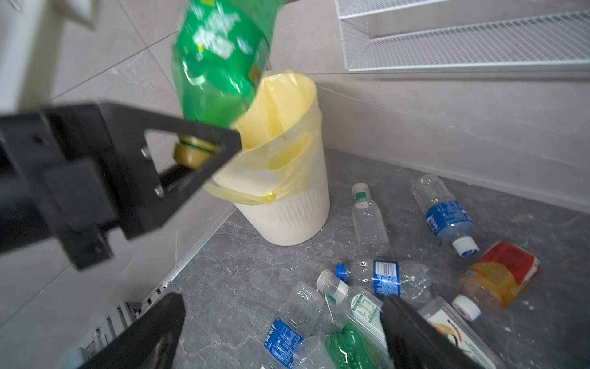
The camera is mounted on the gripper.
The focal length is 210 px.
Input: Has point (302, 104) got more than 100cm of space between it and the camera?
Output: no
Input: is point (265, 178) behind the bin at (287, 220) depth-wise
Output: no
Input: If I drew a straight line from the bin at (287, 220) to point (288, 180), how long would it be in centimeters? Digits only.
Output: 11.6
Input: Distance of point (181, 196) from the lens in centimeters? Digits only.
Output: 13.3
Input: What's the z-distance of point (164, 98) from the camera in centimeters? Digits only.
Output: 50.7
